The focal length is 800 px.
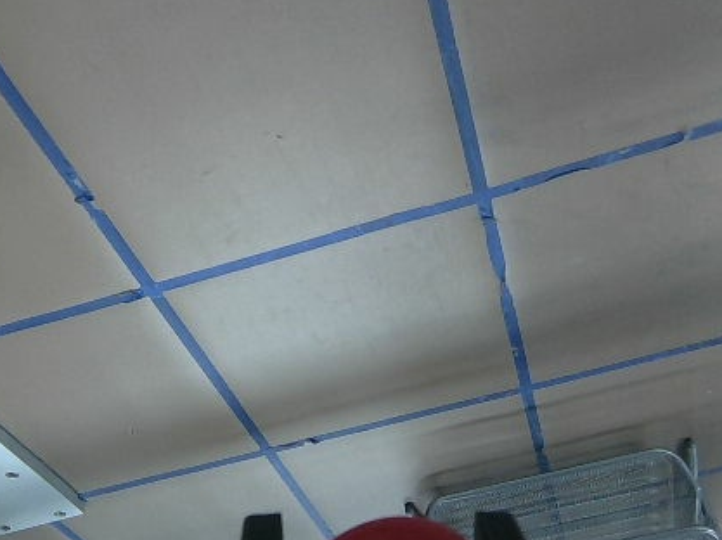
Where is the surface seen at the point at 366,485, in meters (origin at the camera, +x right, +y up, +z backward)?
(0.005, -0.216, -0.807)

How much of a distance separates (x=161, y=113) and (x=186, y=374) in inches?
9.96

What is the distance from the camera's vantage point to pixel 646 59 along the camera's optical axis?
47.8cm

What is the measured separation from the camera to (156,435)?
701 mm

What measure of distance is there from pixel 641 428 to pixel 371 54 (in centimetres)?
50.3

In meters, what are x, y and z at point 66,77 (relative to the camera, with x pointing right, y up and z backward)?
(-0.163, 0.107, -0.437)

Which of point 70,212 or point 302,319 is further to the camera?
point 302,319

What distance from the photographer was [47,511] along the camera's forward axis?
0.75m

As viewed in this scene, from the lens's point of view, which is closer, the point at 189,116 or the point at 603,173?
the point at 189,116

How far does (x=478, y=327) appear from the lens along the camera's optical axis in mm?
643

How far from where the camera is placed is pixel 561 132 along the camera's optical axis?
1.673 feet

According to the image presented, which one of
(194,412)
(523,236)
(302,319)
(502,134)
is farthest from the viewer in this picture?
(194,412)

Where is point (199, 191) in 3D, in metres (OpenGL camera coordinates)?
(-0.103, 0.050, -0.507)

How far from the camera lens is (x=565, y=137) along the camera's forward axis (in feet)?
1.69

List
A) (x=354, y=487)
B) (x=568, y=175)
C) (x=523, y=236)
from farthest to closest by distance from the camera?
(x=354, y=487), (x=523, y=236), (x=568, y=175)

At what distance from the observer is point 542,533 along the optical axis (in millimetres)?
857

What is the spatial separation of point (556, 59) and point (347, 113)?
0.408ft

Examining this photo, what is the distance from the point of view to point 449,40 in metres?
0.45

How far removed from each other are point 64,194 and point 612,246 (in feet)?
1.25

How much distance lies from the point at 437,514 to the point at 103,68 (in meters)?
0.57

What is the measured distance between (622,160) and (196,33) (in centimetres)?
28.4

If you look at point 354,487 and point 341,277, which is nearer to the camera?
point 341,277

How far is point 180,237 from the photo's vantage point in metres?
0.54
